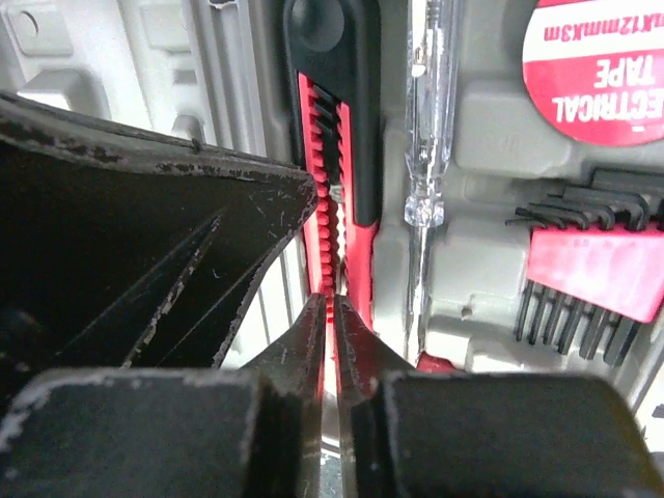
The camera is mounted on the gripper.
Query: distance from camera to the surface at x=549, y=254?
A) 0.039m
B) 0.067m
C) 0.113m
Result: C
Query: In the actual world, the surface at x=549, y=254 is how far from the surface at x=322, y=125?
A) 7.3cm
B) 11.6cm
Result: A
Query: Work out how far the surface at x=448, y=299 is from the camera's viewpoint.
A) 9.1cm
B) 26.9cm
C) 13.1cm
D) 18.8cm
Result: C
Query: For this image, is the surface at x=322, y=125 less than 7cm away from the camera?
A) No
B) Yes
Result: A
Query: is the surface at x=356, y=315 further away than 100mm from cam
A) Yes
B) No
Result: A
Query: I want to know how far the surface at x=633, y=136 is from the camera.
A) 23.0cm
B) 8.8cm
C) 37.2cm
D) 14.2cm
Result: B
